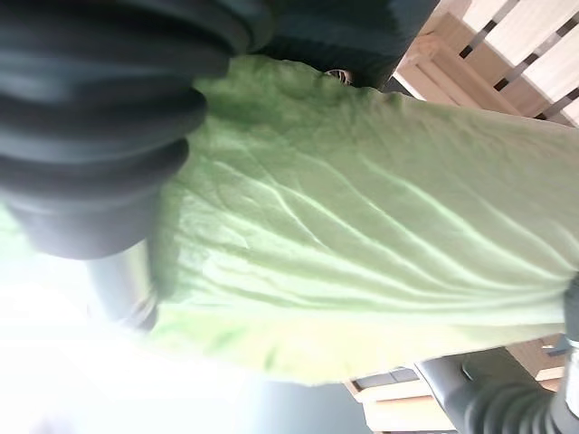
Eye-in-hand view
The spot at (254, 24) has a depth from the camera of 2.2 in.
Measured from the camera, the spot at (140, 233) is 3.0 in away.
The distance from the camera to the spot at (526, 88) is 18.4 in.
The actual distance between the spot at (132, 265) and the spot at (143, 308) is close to 0.9 in.
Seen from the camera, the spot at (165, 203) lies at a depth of 3.2 in.
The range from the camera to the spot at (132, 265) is 3.3 in.
